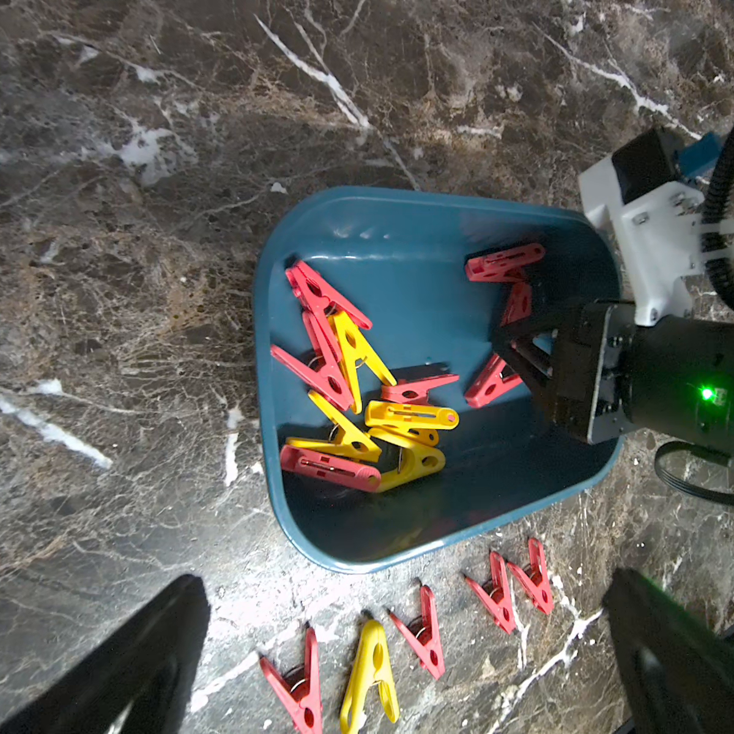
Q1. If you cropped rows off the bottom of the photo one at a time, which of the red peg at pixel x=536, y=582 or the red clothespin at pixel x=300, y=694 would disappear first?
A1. the red clothespin

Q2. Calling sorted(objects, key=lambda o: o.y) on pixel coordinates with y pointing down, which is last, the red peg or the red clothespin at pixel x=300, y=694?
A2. the red clothespin

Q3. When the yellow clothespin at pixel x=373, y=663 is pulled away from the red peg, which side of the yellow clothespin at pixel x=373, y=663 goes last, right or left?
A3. right

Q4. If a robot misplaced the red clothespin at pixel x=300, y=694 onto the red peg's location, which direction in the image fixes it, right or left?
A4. left

